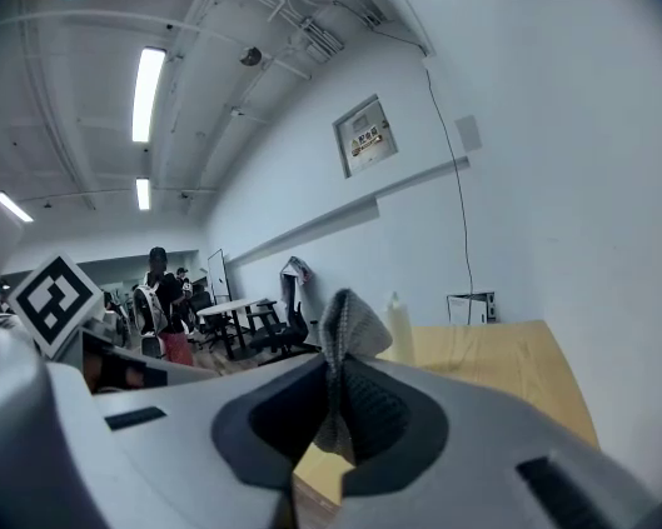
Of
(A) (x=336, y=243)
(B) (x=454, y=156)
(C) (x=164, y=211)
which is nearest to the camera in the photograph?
(B) (x=454, y=156)

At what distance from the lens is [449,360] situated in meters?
0.39

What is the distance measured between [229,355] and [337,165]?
8.635 feet

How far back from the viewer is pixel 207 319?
269.3 centimetres

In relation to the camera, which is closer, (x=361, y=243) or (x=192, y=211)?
(x=361, y=243)

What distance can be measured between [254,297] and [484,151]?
3.31 m

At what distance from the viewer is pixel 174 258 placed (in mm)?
4089

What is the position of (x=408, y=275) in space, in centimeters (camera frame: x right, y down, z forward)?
(52.5, 7.7, 122.3)

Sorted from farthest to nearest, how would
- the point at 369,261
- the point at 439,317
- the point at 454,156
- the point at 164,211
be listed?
1. the point at 164,211
2. the point at 369,261
3. the point at 439,317
4. the point at 454,156

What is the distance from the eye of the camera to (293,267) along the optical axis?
1.76 meters

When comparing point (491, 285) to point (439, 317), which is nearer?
point (491, 285)

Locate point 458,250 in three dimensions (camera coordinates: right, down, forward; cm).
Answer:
(75.0, -8.0, 98.5)

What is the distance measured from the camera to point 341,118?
134.7 centimetres

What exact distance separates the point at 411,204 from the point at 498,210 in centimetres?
52.1

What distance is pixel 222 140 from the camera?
2.14m

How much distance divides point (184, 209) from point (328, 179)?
4605mm

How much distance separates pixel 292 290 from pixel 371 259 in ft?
2.60

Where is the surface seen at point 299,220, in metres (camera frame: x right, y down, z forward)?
(-0.310, -0.434, 1.831)

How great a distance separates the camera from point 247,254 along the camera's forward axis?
290.9cm

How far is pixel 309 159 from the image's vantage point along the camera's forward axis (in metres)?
1.65

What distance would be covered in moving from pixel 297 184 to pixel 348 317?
192.6 centimetres

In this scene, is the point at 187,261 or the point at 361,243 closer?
the point at 361,243

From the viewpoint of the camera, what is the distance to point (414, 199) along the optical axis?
1.11 meters
